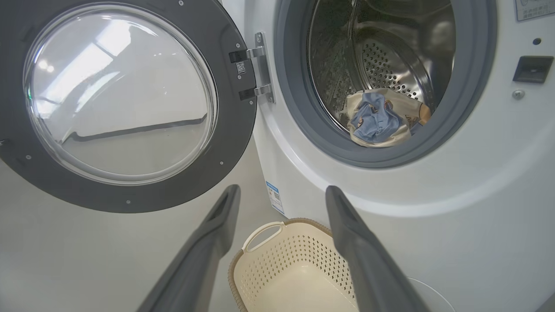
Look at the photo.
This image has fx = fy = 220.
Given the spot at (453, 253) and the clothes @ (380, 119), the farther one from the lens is the clothes @ (380, 119).
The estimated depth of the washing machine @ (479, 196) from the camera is 237 mm.
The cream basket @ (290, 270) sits 547 mm from the camera.
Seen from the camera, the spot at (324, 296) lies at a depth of 483 mm.
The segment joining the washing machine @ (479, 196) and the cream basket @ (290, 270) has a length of 449 mm.
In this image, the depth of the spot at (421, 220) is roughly 305 mm.
